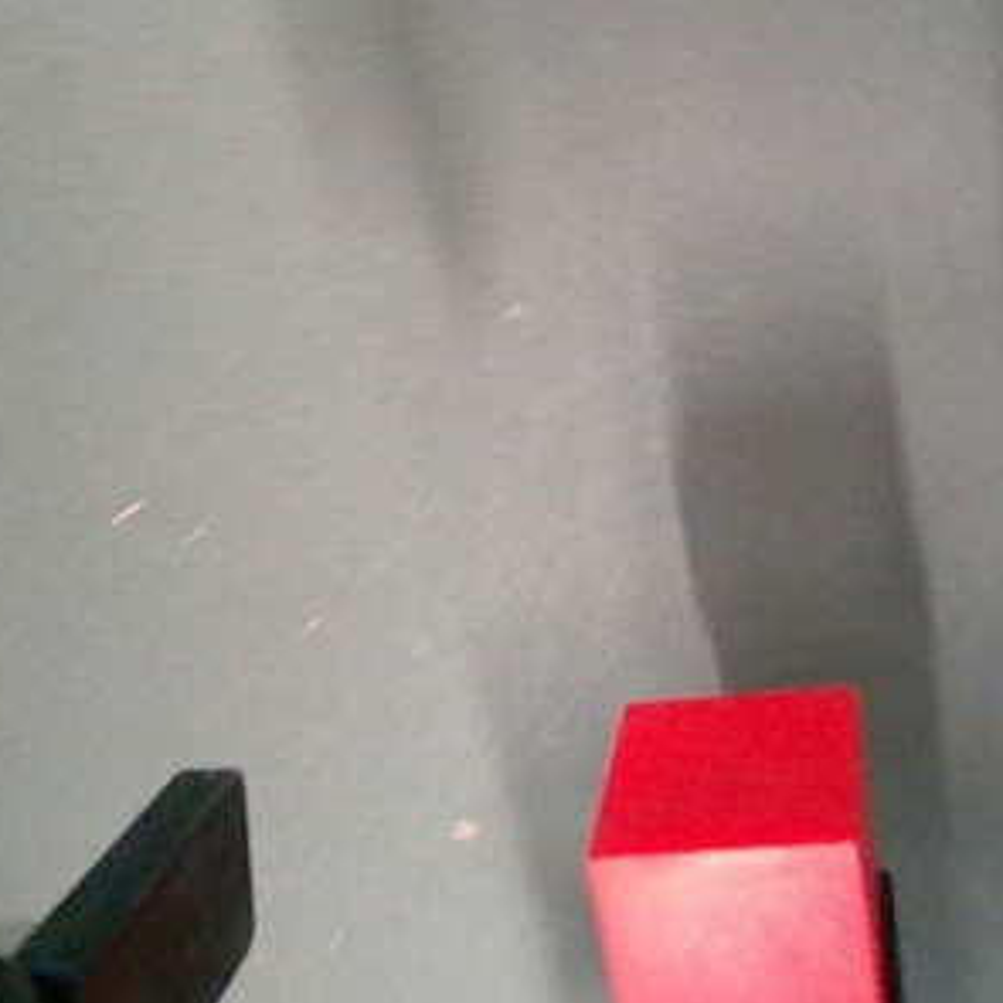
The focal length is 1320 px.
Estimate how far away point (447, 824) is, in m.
0.252
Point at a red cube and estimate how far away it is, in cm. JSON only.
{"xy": [732, 875], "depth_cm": 17.0}
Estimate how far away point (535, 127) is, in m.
0.213
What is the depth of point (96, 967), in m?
0.115
